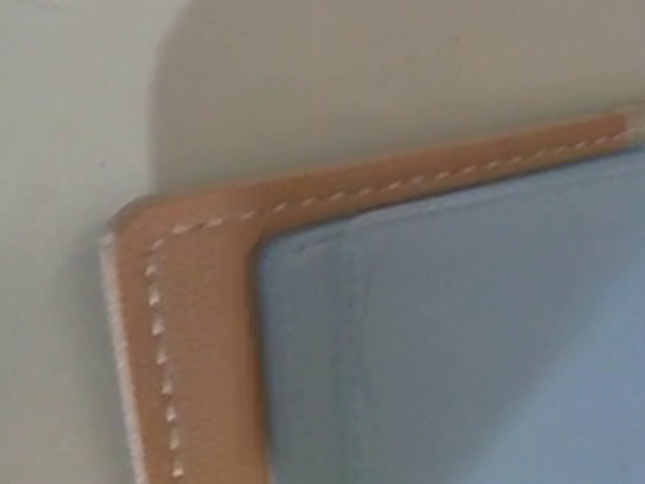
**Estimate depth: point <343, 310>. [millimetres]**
About 92 mm

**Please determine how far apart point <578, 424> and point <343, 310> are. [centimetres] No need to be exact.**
About 3 cm

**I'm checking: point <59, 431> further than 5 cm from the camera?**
Yes

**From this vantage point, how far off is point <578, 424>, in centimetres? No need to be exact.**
About 11 cm

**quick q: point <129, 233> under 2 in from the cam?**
No

